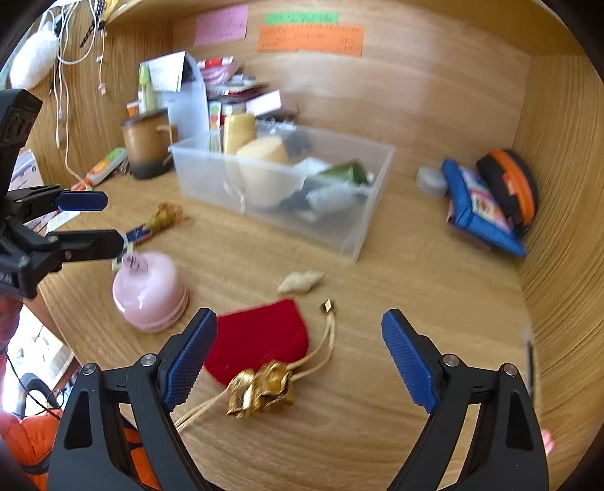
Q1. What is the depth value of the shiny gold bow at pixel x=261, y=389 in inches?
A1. 4.0 inches

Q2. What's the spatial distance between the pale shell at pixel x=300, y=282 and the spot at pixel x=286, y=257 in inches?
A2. 1.7 inches

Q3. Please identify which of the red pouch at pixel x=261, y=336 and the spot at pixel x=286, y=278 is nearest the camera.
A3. the red pouch at pixel x=261, y=336

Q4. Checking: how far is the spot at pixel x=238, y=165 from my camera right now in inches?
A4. 8.4 inches

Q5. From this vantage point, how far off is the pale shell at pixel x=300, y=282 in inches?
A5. 7.3 inches

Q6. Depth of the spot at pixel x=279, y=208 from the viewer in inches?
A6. 9.1 inches

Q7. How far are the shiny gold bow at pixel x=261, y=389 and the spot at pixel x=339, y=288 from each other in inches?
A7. 4.6 inches

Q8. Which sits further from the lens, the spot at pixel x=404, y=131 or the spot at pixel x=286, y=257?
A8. the spot at pixel x=404, y=131

